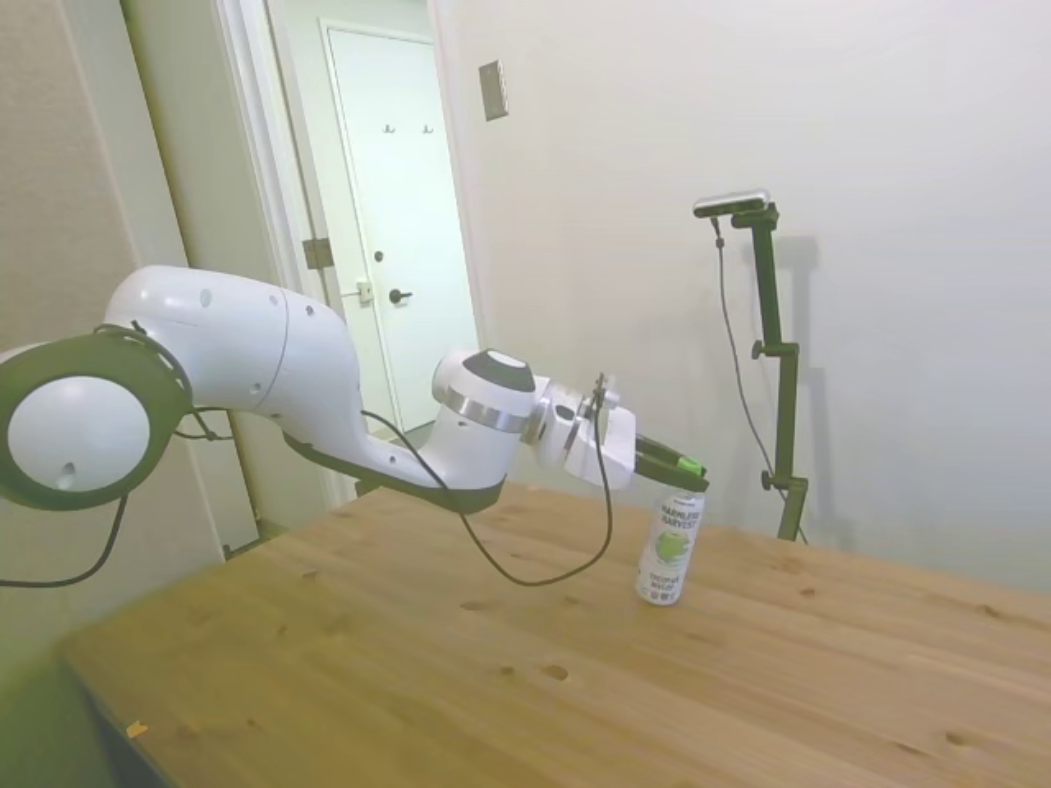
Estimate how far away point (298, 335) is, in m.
0.528
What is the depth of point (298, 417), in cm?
56.0
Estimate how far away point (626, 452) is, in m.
0.737
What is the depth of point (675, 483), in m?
0.777
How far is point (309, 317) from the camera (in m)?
0.542
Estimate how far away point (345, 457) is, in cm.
60.9
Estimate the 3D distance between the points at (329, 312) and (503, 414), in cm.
21.0
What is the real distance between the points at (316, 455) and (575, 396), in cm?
31.9
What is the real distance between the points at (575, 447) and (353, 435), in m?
0.245
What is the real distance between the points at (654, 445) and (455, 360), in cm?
27.1
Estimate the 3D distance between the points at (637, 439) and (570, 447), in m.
0.130
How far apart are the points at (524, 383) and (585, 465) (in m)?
0.114
